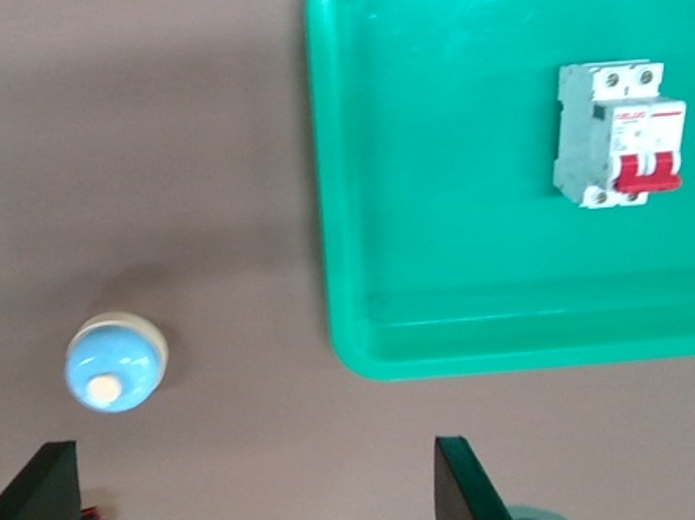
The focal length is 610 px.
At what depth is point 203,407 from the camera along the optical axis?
16.98 inches

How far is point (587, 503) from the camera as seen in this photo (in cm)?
49.8

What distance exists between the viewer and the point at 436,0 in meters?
0.337

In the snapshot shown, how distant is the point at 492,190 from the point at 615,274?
0.106m

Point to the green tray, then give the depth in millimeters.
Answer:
(450, 338), 410 millimeters

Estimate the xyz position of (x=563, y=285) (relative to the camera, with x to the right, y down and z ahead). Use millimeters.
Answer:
(142, 16, 417)

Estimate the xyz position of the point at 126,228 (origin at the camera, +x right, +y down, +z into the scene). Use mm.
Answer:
(-139, -20, 373)

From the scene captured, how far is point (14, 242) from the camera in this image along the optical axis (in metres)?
0.369

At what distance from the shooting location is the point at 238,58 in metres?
0.339

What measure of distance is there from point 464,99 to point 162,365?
0.838 ft

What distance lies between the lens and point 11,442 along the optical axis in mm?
429

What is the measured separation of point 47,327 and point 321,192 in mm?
209

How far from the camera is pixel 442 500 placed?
147 millimetres

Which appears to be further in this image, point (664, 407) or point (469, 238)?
point (664, 407)

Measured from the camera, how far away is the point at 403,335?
0.410 metres

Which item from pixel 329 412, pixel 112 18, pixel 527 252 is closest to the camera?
pixel 112 18

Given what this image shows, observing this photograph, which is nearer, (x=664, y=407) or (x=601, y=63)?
(x=601, y=63)

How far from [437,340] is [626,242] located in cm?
13.7
